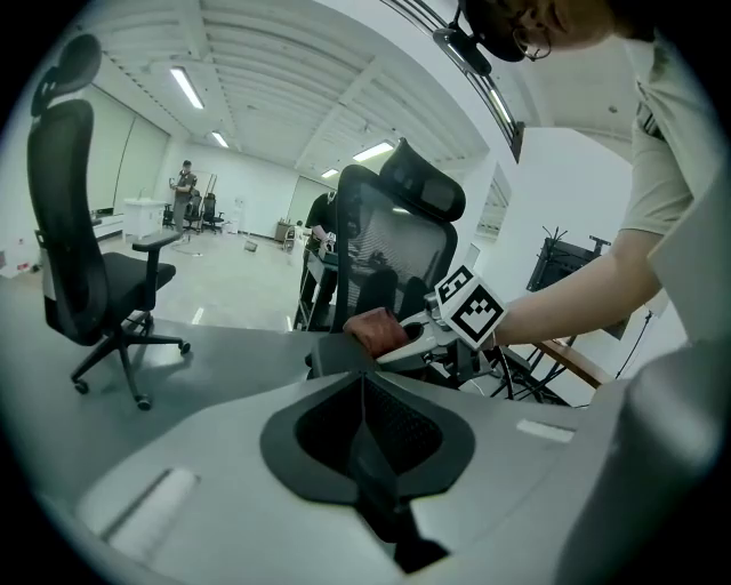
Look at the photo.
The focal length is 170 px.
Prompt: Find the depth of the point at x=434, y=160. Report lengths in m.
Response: 2.56 meters

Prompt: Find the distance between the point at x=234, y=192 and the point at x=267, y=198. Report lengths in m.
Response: 1.08 meters

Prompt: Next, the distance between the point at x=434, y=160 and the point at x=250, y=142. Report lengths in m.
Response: 4.58 meters

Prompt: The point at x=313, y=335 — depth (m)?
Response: 1.33 meters

